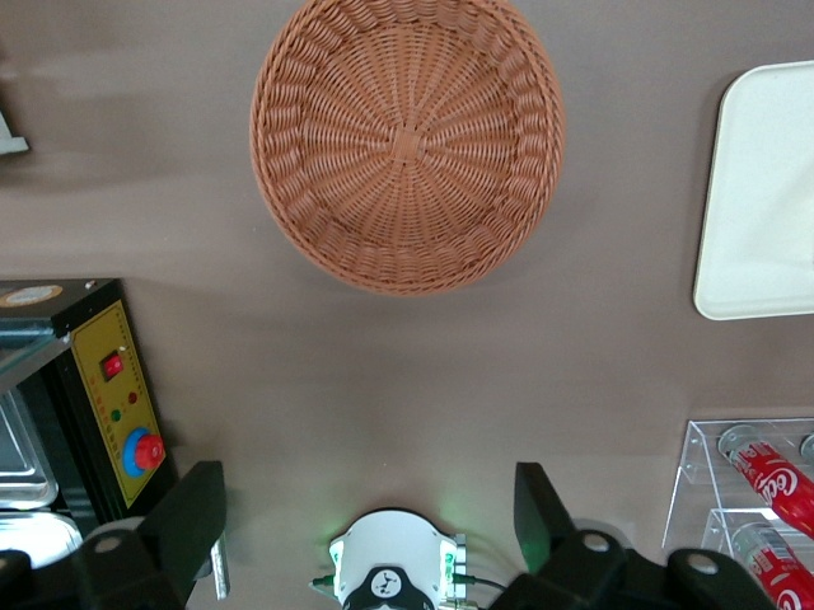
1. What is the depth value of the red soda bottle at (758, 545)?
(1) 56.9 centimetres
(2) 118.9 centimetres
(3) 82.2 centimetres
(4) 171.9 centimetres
1
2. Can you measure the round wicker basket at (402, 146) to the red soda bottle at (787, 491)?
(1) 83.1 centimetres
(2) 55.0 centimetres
2
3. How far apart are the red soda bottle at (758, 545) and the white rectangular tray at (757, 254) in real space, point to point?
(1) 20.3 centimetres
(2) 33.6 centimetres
2
